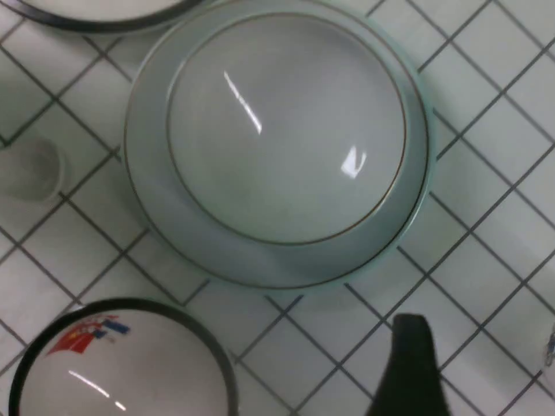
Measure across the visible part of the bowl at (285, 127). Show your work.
Real size ≈ 18.0 cm
Opposite edges: (124, 144), (435, 144)
Size in the image = 435 - 124 = 311 px
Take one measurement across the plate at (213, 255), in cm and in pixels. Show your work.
Real size ≈ 18.0 cm
Opposite edges: (124, 145), (434, 145)
Size in the image = 434 - 124 = 310 px
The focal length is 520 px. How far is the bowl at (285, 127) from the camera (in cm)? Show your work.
Depth = focal length · real size / size in the image = 520 · 18.0 / 311 = 30.1 cm
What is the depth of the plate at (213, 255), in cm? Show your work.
Depth = focal length · real size / size in the image = 520 · 18.0 / 310 = 30.2 cm
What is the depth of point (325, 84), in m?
0.31
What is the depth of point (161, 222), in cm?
30.3
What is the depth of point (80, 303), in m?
0.32
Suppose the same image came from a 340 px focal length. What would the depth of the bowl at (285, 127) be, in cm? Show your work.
Depth = focal length · real size / size in the image = 340 · 18.0 / 311 = 19.7 cm
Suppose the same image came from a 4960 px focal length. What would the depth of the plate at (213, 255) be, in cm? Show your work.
Depth = focal length · real size / size in the image = 4960 · 18.0 / 310 = 288.0 cm
